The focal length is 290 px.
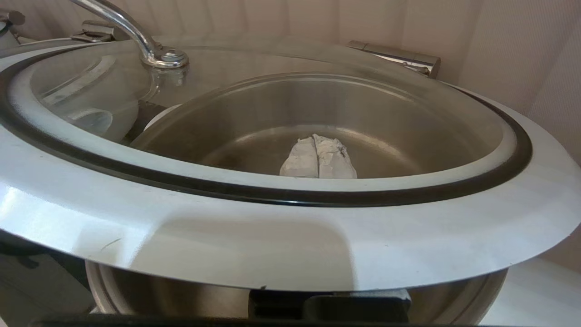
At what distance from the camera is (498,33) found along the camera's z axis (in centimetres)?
28.7

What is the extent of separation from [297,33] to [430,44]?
17.5 centimetres

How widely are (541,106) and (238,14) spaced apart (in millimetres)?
400

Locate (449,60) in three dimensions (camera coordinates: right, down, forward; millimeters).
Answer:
(174, -113, 325)

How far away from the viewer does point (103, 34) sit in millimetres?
547

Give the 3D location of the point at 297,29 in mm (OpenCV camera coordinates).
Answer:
(7, -184, 408)

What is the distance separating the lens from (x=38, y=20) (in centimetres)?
79.5

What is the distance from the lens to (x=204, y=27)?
0.494m

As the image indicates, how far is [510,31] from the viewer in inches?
11.05

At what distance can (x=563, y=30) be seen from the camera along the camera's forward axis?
0.855ft

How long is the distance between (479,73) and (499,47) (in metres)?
0.031

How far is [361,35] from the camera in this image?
1.190 ft

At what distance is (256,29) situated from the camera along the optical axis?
44.3cm

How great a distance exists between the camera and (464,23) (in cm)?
29.7

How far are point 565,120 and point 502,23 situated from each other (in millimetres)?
120

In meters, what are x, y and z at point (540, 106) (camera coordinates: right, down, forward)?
(0.258, -0.057, 0.304)

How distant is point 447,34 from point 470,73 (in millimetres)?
50
